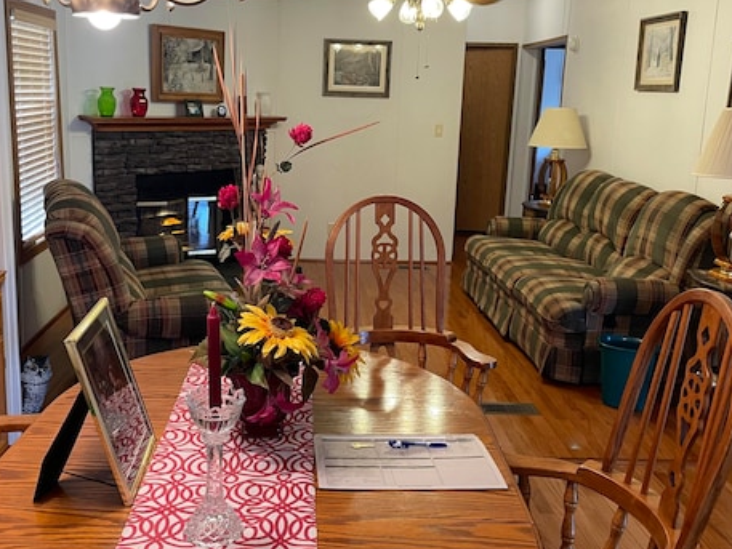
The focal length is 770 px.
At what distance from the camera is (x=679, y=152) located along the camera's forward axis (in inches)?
178

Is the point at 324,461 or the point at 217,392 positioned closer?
the point at 217,392

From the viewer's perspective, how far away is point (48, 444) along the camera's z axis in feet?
5.29

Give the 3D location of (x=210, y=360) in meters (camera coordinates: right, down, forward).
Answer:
(-0.27, 0.15, 1.34)

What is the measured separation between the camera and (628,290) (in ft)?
12.5

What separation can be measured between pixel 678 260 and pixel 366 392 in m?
2.50

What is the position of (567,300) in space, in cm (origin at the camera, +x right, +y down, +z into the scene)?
(102, 13, 401)

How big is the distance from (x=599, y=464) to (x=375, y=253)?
1114 millimetres

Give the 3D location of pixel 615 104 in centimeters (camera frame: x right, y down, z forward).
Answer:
(172, -117, 538)

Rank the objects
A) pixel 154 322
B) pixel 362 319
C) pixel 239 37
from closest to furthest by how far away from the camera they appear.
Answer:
1. pixel 154 322
2. pixel 362 319
3. pixel 239 37

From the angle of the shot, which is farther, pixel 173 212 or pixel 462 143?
pixel 462 143

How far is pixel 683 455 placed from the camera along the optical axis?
1.45 meters

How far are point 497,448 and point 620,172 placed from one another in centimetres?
405

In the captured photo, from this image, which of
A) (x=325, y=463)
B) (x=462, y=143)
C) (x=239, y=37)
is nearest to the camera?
(x=325, y=463)

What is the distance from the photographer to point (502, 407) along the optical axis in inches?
149

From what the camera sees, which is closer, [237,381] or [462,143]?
[237,381]

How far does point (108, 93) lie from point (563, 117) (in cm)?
328

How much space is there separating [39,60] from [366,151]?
9.69ft

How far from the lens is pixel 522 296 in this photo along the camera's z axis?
14.5ft

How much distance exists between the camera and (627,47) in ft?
17.1

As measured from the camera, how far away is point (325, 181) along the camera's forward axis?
6692 mm

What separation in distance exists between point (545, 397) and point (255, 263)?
276cm

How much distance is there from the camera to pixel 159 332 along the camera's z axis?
10.9ft
